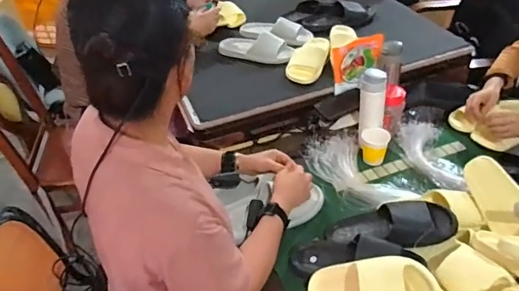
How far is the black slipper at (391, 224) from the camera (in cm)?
93.3
